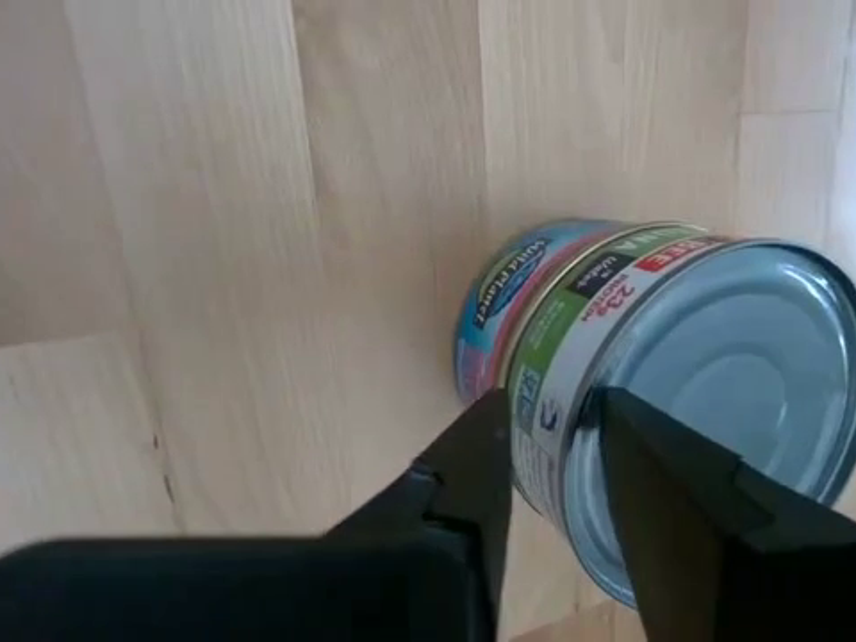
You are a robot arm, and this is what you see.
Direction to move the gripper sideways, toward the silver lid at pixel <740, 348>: right.
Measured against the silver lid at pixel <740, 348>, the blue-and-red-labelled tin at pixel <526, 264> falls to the left in the image.
